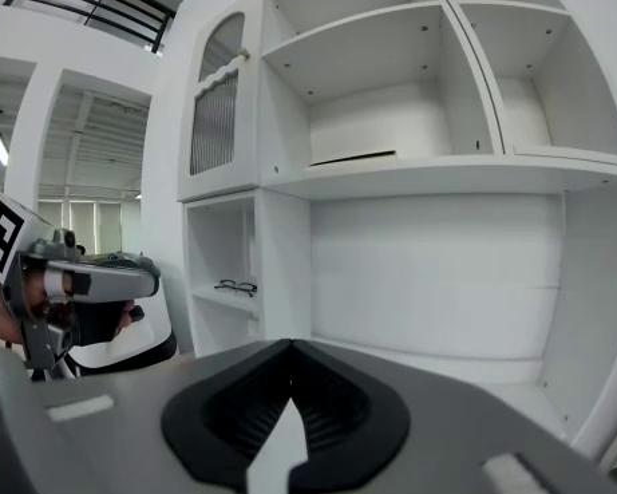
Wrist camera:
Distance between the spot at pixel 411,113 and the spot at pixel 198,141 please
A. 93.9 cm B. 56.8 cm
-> B
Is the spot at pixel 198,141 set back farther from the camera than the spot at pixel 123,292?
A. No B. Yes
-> B
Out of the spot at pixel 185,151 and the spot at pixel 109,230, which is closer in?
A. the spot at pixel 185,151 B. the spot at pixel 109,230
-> A
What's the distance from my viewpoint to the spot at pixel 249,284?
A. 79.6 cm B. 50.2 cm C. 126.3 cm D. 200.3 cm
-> B
